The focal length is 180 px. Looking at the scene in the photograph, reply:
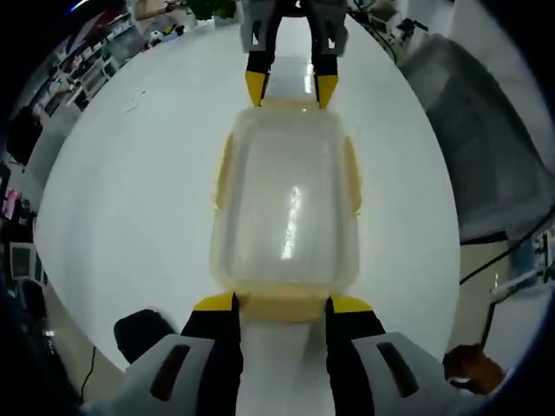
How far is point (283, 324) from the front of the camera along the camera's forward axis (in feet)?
0.46

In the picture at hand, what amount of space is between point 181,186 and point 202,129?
3.31 inches

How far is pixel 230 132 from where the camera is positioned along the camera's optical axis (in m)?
0.20

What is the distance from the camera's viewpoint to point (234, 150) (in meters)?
0.16

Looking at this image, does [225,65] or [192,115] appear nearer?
[192,115]

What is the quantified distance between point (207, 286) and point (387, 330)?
0.594 ft

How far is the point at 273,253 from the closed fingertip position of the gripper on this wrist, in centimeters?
2.0

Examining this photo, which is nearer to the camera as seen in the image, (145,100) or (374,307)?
(374,307)

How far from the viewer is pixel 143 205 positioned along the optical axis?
0.18 metres

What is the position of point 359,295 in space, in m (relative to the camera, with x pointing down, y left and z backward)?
(0.079, -0.071, -0.145)

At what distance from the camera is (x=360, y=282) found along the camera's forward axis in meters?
0.15

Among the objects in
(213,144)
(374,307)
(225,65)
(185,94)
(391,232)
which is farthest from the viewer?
(225,65)

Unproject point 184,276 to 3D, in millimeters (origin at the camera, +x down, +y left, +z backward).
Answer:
(65, 96, -153)

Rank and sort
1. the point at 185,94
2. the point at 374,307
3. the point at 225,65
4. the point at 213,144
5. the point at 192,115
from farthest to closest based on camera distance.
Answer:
the point at 225,65 → the point at 185,94 → the point at 192,115 → the point at 213,144 → the point at 374,307

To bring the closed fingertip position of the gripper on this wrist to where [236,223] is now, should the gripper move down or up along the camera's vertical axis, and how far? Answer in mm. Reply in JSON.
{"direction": "up", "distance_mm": 38}

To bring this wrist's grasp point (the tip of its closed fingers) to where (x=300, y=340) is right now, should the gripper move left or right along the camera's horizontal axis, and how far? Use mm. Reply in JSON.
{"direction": "right", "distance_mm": 19}

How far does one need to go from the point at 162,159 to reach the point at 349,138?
0.24 m

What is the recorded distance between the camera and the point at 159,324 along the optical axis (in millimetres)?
123

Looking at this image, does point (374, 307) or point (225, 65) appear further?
point (225, 65)

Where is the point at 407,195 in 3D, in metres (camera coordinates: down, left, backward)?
(-0.016, -0.143, -0.176)

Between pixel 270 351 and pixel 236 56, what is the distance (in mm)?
488

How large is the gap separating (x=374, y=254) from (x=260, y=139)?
0.16m

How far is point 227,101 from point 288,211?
0.641 feet

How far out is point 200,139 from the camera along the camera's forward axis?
0.669 ft

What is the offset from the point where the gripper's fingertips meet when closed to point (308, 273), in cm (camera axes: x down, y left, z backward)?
(-0.4, -2.1, -0.3)

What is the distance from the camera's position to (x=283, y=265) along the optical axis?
0.13m

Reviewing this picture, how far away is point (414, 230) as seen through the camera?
0.16 meters
